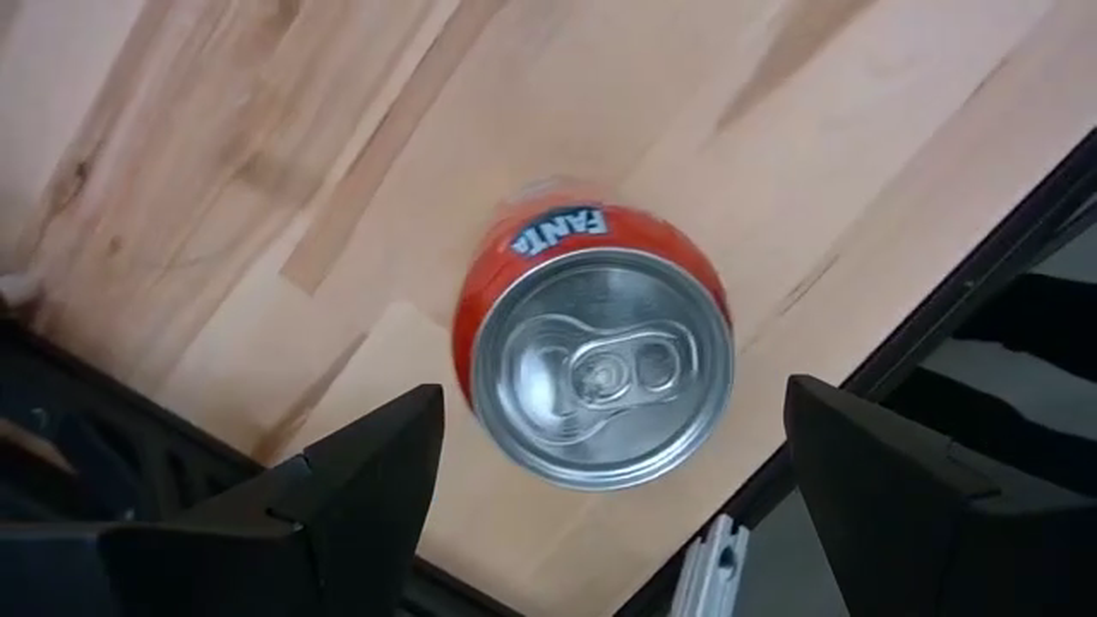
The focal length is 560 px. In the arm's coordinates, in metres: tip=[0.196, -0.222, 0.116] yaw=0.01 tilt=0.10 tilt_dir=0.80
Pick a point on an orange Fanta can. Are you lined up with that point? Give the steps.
Orange Fanta can: pixel (593, 350)
Going straight down, the gripper lands at: (599, 399)
Offset right in the picture ~ -0.002 m
Offset up in the picture ~ 0.011 m
Picture right, in the arm's axes = (cos(yaw), sin(yaw)) = (cos(0.01), sin(0.01)) = (1.000, 0.010)
Picture up, in the arm's axes = (-sin(yaw), cos(yaw)) = (-0.010, 1.000)
Move = offset right * picture right + offset up * picture up = -0.002 * (1.000, 0.010) + 0.011 * (-0.010, 1.000) = (-0.002, 0.011) m
Goal = tip + move = (0.196, -0.222) + (-0.002, 0.011) = (0.194, -0.211) m
Distance to move = sqrt((-0.002)**2 + 0.011**2) = 0.011 m
Lined up (within 0.02 m)? 0.011 < 0.02, so yes
